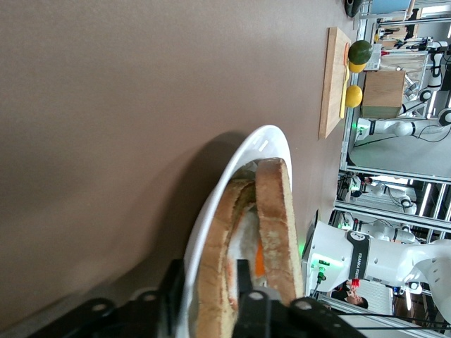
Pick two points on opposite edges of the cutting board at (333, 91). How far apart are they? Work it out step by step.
True span ≈ 24.5 cm
Edge pixels: (330, 132), (339, 29)
Span in the image = √((339 − 330)² + (132 − 29)²) = 103 px
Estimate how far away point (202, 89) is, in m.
0.17
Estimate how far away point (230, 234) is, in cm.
18.6
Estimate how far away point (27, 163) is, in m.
0.09
